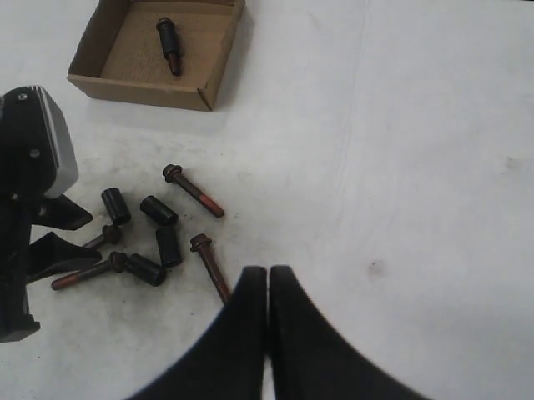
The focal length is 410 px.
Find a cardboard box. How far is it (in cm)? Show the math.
Location: (119, 64)
Edges: (81, 39), (227, 55)
Size in pixels = √((227 - 81)² + (55 - 39)²) = 147 px
True size ≈ 16.5 cm
Distance from the camera = focal length × true size / size in pixels = 410 × 16.5 / 147 = 46.0 cm
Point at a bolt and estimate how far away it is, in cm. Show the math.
Location: (173, 174)
Edges: (166, 166), (217, 218)
Size in pixels = √((217 - 166)² + (218 - 166)²) = 73 px
True size ≈ 7.3 cm
Distance from the camera = focal length × true size / size in pixels = 410 × 7.3 / 73 = 41.0 cm
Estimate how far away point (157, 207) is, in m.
0.386
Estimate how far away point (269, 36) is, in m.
0.460
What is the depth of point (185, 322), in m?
0.357
